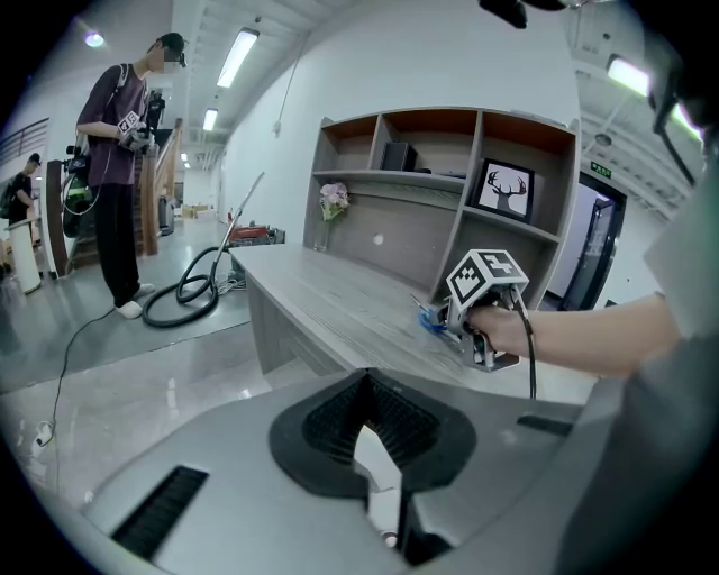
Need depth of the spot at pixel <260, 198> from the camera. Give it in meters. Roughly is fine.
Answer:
1.50 m
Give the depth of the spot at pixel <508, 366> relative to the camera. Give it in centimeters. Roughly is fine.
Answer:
17 cm
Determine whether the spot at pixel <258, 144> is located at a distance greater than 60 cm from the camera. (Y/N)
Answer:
Y
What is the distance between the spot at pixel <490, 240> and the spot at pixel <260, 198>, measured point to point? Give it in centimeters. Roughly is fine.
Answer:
197 cm
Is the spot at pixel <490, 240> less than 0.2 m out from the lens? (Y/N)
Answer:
N
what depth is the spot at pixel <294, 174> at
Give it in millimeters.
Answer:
1049 mm
